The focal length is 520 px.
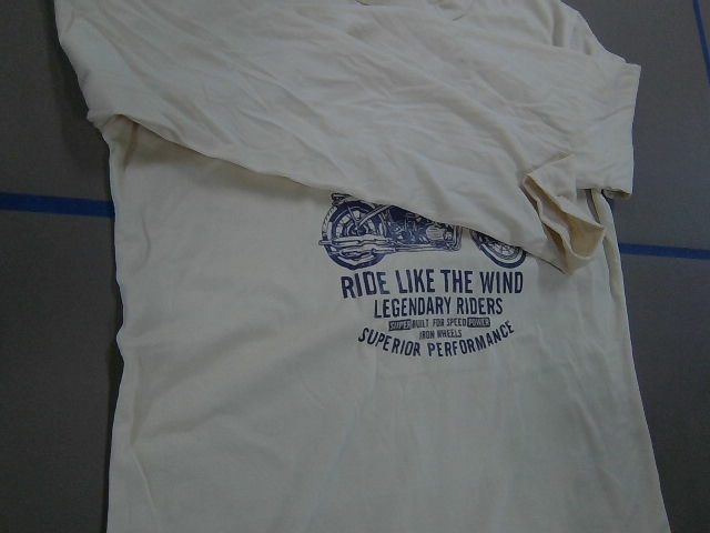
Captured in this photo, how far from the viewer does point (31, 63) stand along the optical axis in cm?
30.4

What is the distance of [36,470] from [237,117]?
0.777ft

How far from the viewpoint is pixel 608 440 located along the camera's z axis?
1.342ft

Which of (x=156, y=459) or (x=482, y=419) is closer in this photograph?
(x=156, y=459)

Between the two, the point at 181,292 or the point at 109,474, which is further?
the point at 181,292

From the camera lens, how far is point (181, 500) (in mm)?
282

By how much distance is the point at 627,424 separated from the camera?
42.0 centimetres

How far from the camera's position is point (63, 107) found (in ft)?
1.006

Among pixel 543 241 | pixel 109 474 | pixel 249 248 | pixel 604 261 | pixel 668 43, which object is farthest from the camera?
pixel 668 43

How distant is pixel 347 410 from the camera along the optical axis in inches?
12.88

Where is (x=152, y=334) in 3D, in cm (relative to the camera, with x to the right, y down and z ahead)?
(-11.6, 3.7, 29.6)

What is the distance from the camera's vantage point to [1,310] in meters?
0.272

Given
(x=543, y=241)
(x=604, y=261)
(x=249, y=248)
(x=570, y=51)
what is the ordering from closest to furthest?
(x=249, y=248) → (x=543, y=241) → (x=604, y=261) → (x=570, y=51)

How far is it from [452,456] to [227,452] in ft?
0.489

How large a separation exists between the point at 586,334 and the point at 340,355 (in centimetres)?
21.9

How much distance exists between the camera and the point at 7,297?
0.275 m

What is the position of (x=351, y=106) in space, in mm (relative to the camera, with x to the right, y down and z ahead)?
(-3, -122, 384)

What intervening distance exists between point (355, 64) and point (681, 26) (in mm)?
440

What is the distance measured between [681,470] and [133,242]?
0.466 metres

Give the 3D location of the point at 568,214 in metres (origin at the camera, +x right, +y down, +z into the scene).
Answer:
(0.173, -0.044, 0.419)

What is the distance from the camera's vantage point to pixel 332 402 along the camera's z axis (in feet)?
1.065

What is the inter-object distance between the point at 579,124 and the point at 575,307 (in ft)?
0.562

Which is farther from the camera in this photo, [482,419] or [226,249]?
[482,419]
